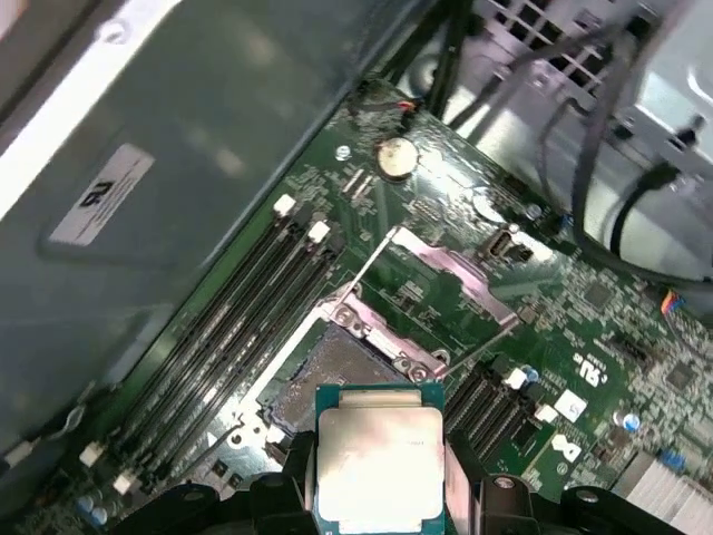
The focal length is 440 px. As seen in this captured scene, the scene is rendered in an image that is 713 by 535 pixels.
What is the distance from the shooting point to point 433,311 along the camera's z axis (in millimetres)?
222

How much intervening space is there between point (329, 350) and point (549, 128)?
0.549 feet

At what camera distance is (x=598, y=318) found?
222mm

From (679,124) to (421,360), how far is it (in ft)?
0.44

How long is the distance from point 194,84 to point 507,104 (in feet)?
0.60

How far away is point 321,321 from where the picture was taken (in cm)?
22.0

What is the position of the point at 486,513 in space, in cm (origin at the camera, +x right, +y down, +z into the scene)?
(3.0, 5.4, 9.8)

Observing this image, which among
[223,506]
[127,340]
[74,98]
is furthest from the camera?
[127,340]

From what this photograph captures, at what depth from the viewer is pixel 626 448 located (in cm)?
22.0

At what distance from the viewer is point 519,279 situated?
8.78 inches

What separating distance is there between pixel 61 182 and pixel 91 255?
35 mm

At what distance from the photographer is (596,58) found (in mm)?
210

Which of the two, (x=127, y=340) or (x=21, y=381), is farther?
(x=127, y=340)

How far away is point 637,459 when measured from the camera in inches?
8.52

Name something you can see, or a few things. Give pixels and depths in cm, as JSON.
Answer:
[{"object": "open socket", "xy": [324, 373], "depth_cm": 21.8}]

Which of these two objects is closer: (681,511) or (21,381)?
(21,381)

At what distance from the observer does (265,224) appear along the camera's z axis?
22.2 cm

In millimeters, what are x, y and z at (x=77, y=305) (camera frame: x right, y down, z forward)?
(-88, 11, 139)
